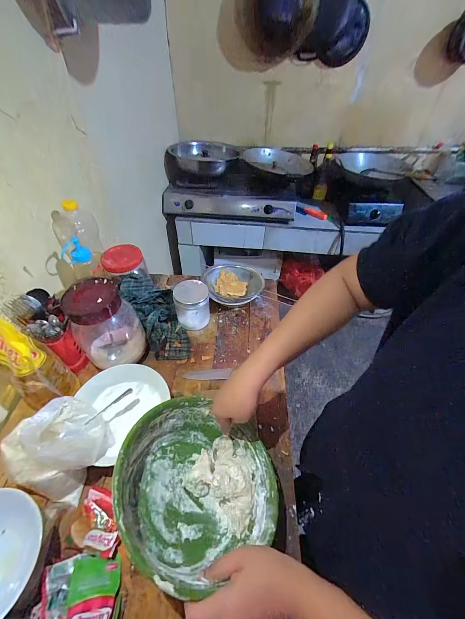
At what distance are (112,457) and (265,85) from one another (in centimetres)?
233.4

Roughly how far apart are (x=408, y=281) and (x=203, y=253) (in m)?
1.35

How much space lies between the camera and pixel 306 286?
1680 mm

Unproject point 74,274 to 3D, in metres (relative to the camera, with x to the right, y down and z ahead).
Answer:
(-0.425, -0.095, 0.704)

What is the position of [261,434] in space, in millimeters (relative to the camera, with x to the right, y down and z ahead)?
(59, 254, 531)

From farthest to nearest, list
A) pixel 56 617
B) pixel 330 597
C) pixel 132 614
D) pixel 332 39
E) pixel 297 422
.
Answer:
pixel 332 39
pixel 297 422
pixel 132 614
pixel 56 617
pixel 330 597

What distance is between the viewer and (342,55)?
196.6cm

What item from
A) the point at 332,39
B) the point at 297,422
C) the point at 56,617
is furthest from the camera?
the point at 332,39

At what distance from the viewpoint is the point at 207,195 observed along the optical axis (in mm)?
1430

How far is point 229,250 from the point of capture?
166.8 centimetres

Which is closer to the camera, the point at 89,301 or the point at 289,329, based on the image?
the point at 289,329

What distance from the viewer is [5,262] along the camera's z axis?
550 mm

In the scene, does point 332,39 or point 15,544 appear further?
point 332,39

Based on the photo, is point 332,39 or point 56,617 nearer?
point 56,617

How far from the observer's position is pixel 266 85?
6.148ft

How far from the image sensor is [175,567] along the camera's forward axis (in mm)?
345

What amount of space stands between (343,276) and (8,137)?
723 mm

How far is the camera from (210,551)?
1.234ft

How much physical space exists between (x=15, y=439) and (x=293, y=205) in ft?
4.77

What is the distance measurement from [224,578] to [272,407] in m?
0.29

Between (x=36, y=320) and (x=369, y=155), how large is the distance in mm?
1970

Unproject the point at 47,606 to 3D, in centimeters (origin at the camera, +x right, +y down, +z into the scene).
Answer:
(-24.4, 39.2, 34.6)

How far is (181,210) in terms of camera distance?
1.46 metres
